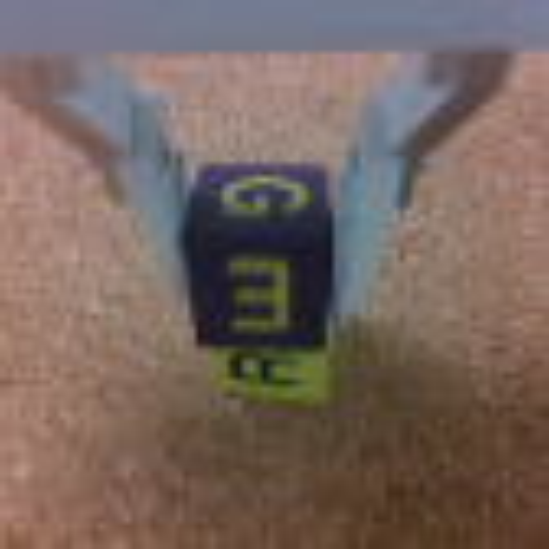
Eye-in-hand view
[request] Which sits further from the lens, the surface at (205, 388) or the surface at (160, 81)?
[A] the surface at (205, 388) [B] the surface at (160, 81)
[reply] B
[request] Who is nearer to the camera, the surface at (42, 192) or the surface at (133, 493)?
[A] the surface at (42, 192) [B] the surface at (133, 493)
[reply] B
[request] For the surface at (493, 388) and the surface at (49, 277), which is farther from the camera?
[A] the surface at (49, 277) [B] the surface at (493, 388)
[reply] A
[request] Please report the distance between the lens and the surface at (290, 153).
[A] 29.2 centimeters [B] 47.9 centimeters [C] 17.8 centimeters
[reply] A
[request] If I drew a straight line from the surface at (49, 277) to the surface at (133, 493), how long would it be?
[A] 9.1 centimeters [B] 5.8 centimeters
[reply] A
